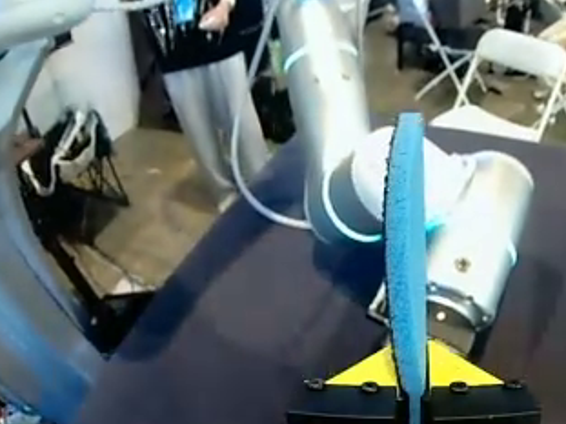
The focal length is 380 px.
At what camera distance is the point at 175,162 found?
2522 mm

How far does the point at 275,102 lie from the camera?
2513 mm

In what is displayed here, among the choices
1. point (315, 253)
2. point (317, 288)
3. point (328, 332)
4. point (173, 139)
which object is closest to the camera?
point (328, 332)

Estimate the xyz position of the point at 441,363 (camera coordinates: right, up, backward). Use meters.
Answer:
(0.041, -0.043, -0.094)

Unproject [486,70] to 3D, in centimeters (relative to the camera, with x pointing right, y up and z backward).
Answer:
(169.9, 126.6, -282.2)

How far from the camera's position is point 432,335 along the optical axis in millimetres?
303

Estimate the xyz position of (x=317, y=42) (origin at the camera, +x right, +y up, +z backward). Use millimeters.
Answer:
(33, 211, -450)

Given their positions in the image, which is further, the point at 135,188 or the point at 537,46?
the point at 135,188

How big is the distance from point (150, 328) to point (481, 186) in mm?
459

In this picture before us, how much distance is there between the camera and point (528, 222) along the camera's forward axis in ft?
1.610

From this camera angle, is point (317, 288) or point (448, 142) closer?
point (317, 288)

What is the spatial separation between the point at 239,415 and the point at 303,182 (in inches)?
16.31

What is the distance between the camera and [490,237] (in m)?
0.324

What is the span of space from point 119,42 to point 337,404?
3.242 metres

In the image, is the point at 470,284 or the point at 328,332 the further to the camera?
the point at 328,332

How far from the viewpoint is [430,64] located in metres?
3.000

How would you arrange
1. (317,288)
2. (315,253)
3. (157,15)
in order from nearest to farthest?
(317,288) < (315,253) < (157,15)

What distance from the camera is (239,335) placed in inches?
18.27

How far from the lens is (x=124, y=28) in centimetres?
265.6

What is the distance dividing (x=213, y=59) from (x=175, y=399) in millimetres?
1365

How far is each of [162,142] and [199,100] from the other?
1.349 meters

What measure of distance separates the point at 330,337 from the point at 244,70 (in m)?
1.383

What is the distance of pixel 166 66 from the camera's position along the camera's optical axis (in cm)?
152.3
